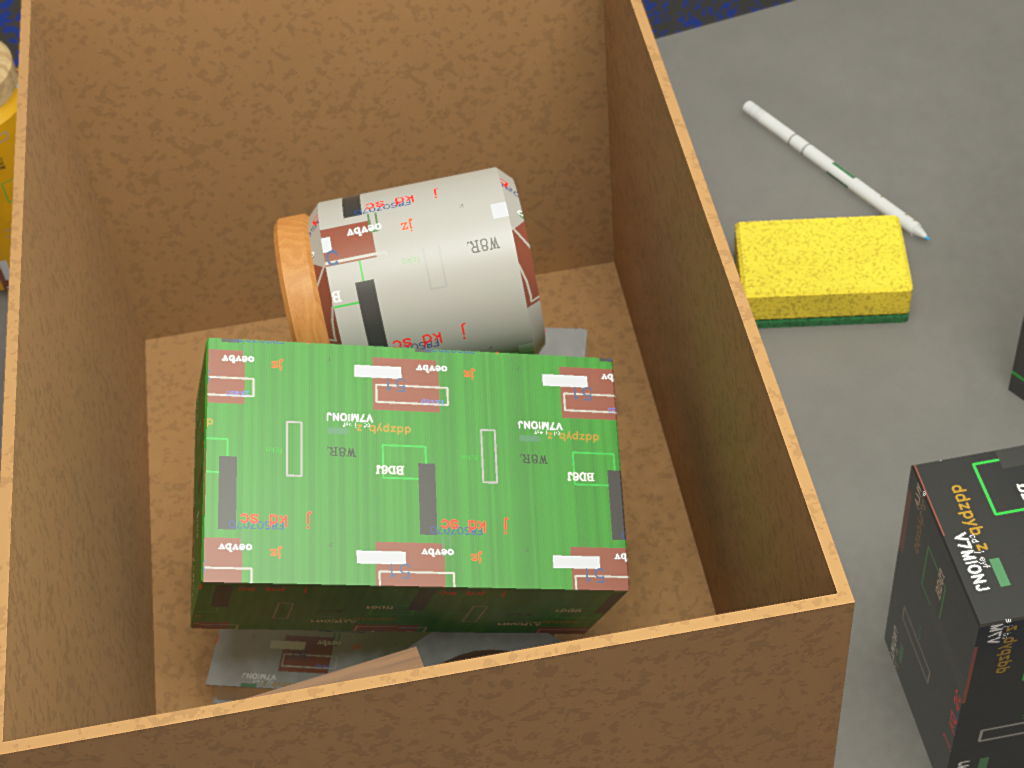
From the camera's point of view, how much farther is the pen at (x=833, y=169) than the box at (x=404, y=490)?
A: 0.291 meters
B: 0.165 meters
Answer: A
What distance separates the jar at (x=414, y=268) from the camera?
A: 0.711 meters
B: 1.045 meters
Answer: A
Estimate the camera's range to pixel (x=371, y=234).
A: 0.418 meters
B: 0.716 meters
Answer: B
How far do you reckon the jar at (x=414, y=268) is from the pen at (x=833, y=169)?
A: 0.555 meters
B: 0.343 meters
Answer: B
What depth does the camera see the sponge at (x=824, y=271) at?
A: 0.551 meters
B: 0.342 meters
C: 1.432 meters
D: 0.888 meters
Answer: D
